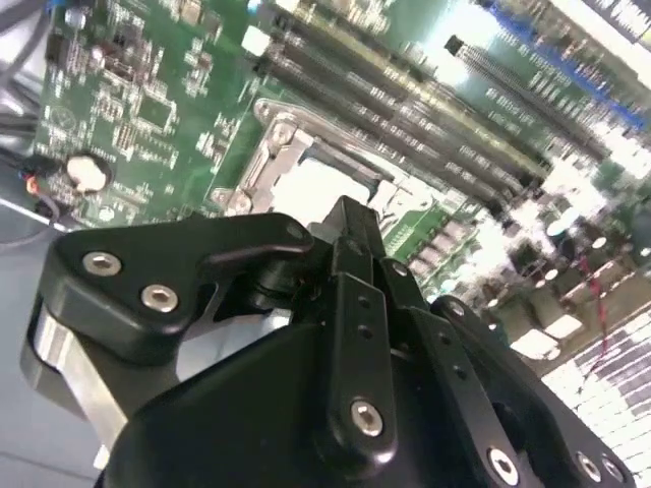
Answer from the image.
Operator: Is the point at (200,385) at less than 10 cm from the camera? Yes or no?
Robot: Yes.
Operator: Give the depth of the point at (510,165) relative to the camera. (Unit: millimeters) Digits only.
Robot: 199
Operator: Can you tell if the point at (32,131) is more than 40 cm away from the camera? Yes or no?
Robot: No.
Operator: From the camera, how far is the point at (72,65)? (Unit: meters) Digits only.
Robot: 0.186
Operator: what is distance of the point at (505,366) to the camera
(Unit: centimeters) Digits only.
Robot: 10.0
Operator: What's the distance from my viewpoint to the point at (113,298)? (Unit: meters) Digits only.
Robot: 0.067
